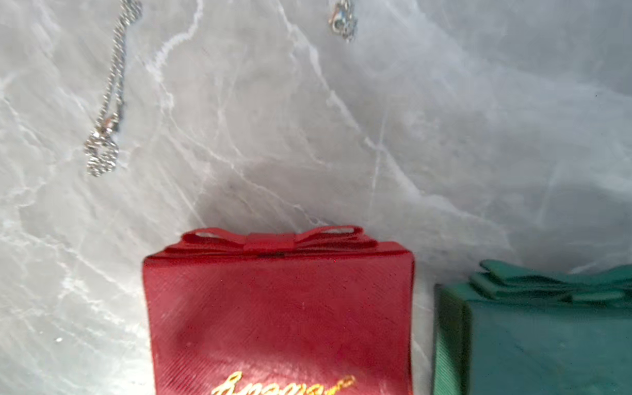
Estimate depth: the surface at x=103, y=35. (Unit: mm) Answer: 136 mm
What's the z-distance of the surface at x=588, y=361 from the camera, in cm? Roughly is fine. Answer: 11 cm
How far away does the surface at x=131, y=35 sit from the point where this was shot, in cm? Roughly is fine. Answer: 14 cm
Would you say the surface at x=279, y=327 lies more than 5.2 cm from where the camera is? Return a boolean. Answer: true
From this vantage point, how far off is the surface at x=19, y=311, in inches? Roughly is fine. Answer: 5 in
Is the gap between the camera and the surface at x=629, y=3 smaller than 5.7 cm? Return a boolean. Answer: false
